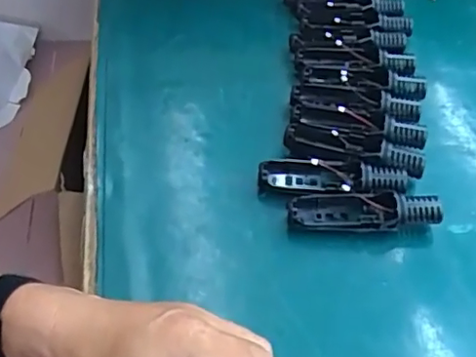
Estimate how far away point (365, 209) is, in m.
0.442
